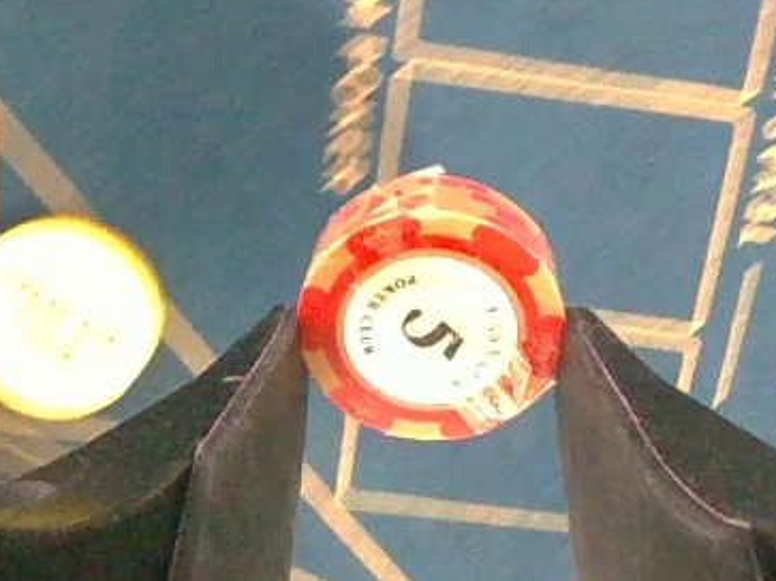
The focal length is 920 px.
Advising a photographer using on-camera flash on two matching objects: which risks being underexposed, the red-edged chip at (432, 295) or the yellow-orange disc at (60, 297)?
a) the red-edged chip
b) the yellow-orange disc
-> b
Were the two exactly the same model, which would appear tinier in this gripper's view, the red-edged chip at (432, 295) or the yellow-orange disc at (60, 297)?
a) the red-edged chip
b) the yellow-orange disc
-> b
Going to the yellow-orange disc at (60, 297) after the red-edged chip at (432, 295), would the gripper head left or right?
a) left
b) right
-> a
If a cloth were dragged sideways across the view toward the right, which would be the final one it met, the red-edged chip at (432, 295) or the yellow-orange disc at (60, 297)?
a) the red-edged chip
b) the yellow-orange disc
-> a
